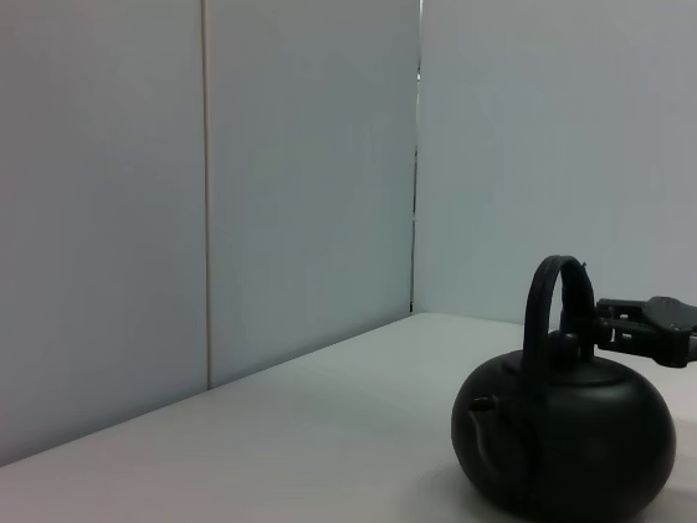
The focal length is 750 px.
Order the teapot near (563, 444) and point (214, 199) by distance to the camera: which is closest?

The teapot near (563, 444)

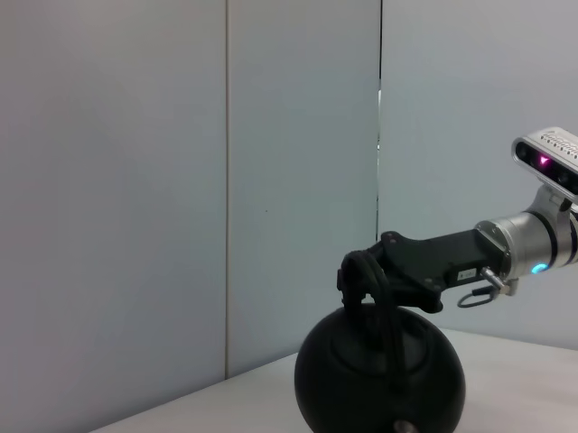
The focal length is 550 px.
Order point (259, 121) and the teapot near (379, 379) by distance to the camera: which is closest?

The teapot near (379, 379)

